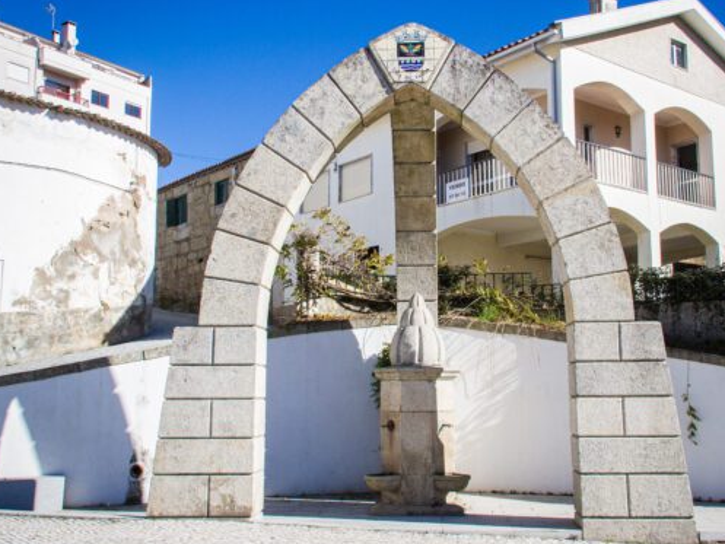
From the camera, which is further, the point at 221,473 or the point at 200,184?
the point at 200,184

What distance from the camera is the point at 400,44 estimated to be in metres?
7.16

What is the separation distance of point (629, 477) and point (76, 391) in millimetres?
6059

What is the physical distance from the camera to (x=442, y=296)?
483 inches

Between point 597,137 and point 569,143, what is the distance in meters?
12.7

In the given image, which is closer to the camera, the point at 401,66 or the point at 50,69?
the point at 401,66

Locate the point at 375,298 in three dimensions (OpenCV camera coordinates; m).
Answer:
(0.21, 0.42, 12.96)

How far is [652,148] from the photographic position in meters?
17.3

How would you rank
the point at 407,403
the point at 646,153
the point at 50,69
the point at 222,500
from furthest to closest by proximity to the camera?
1. the point at 50,69
2. the point at 646,153
3. the point at 407,403
4. the point at 222,500

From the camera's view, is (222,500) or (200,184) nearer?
(222,500)

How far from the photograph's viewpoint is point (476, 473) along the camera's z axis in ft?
34.8

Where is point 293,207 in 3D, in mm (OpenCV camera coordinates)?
(-592, -558, 6991)

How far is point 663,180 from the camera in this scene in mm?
18113

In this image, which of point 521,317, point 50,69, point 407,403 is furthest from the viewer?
point 50,69

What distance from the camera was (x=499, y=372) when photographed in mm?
10754

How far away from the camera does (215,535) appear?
599 centimetres

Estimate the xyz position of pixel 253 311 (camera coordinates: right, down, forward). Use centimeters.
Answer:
(-91, 33, 674)

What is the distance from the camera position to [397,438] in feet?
29.7

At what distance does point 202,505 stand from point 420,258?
429 centimetres

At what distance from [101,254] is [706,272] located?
33.7 ft

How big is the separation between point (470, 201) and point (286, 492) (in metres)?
8.86

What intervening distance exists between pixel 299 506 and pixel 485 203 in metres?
10.0

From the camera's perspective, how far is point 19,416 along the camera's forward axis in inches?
349
